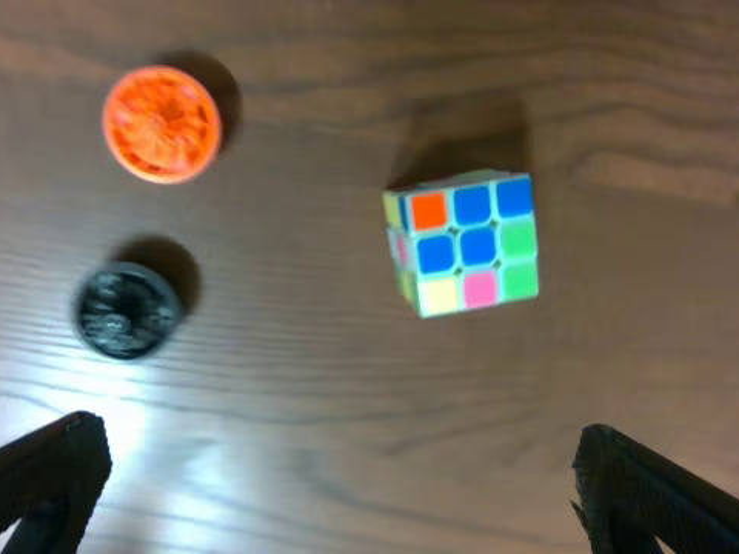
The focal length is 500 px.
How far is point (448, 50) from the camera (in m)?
0.255
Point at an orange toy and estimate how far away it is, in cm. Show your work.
Position in the image: (162, 123)
Opposite edges: (118, 82), (204, 168)
Apparent span = √((204 − 118)² + (168 − 82)²) = 122 px
Physical span ≈ 5.3 cm
Depth = focal length × physical span / apparent span = 500 × 5.3 / 122 = 21.7 cm
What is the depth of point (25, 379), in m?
0.271
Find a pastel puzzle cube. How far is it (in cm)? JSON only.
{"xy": [459, 217], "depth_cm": 21.6}
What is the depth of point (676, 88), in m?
0.270
